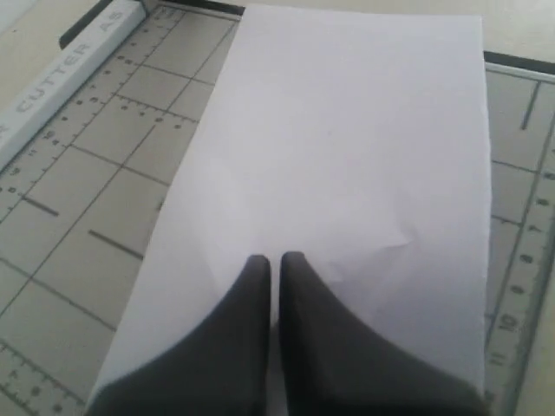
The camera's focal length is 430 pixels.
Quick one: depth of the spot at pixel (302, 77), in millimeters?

175 mm.

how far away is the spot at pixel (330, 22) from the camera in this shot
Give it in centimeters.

19 cm.

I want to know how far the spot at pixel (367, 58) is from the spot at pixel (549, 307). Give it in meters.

0.11 m.

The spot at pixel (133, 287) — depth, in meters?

0.14 m.

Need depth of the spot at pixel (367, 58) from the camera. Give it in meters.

0.18 m.

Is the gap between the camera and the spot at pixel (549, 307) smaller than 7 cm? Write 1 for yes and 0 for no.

0

